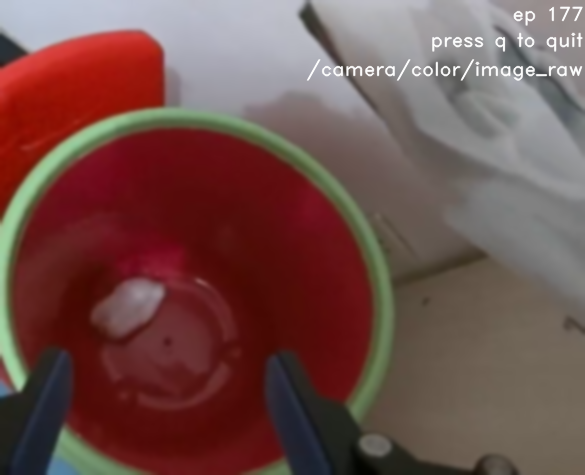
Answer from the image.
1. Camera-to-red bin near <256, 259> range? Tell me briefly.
Estimated at 0.377 meters.
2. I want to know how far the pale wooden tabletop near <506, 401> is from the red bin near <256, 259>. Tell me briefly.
About 0.238 meters.
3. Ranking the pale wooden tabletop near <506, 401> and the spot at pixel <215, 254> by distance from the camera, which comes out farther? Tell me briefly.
The spot at pixel <215, 254> is further.
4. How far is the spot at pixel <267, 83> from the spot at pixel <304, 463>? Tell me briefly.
Around 0.387 meters.
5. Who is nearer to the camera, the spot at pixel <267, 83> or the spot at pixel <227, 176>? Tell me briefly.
The spot at pixel <227, 176>, by the look of it.
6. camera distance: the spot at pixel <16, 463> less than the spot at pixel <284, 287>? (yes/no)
yes
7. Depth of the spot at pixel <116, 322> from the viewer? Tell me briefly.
Somewhere near 0.377 meters.
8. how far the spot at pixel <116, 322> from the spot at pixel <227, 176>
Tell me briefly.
0.184 meters or so.
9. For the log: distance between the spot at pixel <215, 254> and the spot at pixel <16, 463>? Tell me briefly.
About 0.333 meters, straight-line.
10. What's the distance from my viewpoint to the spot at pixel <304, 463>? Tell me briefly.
Roughly 0.083 meters from the viewpoint.
